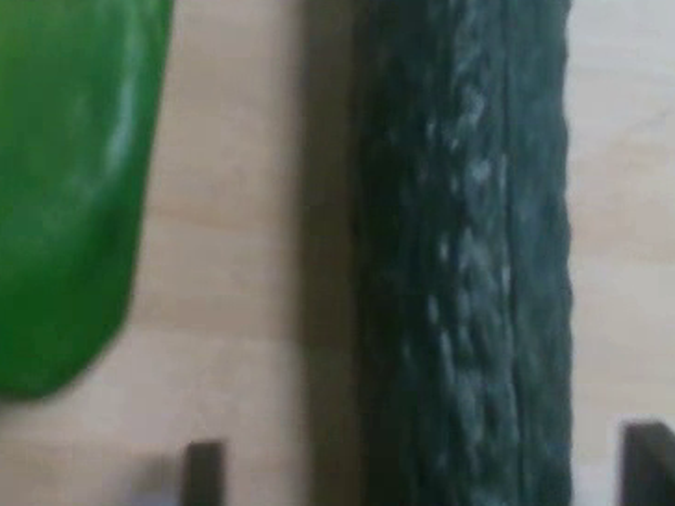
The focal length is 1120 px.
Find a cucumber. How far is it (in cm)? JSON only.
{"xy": [462, 234], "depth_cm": 16.7}
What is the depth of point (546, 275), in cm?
16.9
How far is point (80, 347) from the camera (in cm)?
16.5
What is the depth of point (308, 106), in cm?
20.7
